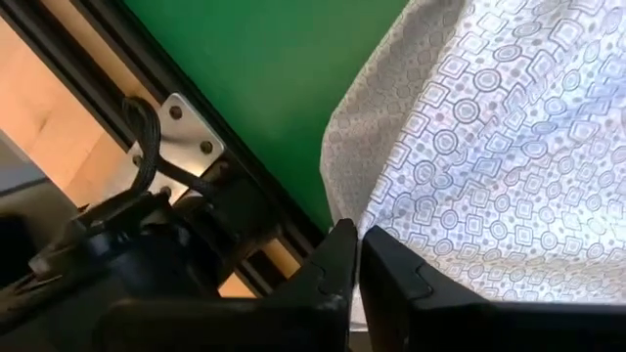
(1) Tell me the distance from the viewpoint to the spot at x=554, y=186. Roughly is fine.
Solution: 17 centimeters
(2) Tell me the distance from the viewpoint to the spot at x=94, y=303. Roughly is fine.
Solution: 9 centimeters
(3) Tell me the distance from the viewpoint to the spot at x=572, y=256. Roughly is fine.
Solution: 17 centimeters
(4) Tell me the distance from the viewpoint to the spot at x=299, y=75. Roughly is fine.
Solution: 20 centimeters
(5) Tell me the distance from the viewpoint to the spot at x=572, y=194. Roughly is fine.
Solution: 17 centimeters
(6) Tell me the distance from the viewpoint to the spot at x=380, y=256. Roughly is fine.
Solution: 8 centimeters
